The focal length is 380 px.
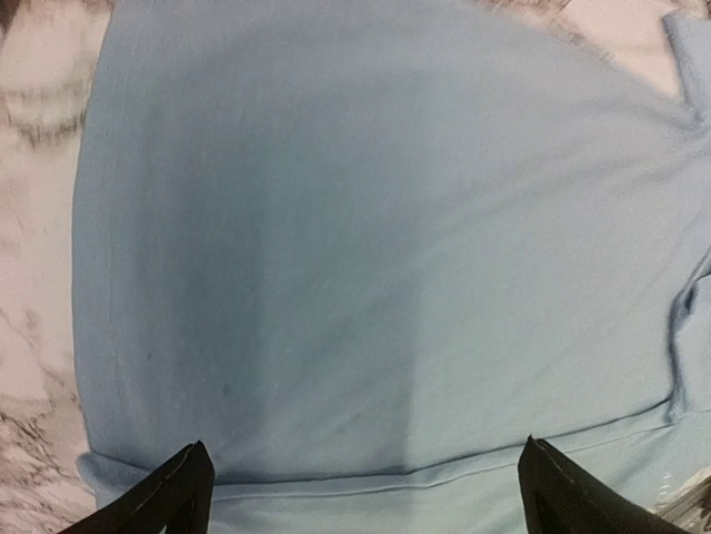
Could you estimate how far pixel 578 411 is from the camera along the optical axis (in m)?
0.197

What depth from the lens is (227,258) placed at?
5.86 inches

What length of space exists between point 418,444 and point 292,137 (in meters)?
0.157

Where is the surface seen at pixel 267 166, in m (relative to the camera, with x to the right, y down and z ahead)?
(-0.040, -0.045, 0.149)

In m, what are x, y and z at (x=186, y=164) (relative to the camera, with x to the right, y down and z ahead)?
(-0.074, -0.046, 0.141)

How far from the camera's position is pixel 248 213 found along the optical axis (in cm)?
14.9

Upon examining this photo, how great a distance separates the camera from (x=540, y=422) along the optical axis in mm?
191

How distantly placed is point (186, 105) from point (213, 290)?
0.082m

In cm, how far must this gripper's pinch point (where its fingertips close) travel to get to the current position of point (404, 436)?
8.7

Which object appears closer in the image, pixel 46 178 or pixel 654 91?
pixel 46 178

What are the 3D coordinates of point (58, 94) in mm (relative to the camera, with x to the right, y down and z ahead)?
(-145, -86, 123)

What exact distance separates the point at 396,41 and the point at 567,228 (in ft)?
0.429

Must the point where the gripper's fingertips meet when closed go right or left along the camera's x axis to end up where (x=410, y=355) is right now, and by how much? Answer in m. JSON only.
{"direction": "right", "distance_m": 0.021}

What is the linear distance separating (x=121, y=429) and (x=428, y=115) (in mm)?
209

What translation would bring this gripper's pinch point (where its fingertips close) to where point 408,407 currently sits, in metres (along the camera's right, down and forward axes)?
(0.021, 0.011, 0.079)

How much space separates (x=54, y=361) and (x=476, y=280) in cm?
20.8

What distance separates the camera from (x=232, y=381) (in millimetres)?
153

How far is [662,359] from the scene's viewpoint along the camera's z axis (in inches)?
8.45

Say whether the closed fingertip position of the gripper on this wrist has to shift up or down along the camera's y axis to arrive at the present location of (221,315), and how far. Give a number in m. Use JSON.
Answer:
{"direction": "up", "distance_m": 0.036}

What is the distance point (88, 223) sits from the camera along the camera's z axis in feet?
0.440

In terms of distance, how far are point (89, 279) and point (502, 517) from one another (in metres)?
0.268

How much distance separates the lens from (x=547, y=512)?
7.7 centimetres

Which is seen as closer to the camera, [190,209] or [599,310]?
[190,209]

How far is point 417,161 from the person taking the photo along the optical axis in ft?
0.530
